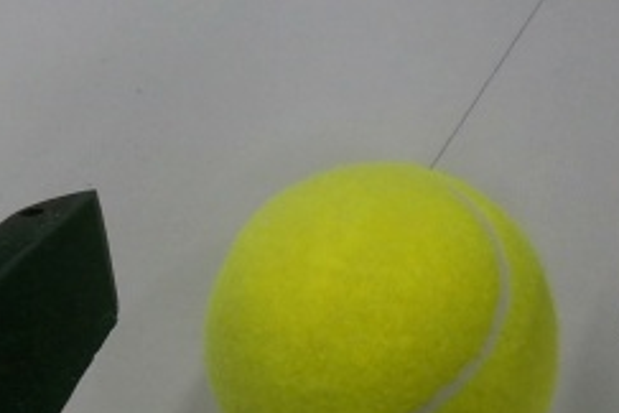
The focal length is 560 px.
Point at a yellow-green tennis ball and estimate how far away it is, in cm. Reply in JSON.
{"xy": [383, 330], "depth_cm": 7.8}
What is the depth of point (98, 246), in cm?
8.6
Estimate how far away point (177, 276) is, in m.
0.145
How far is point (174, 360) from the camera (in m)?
0.139
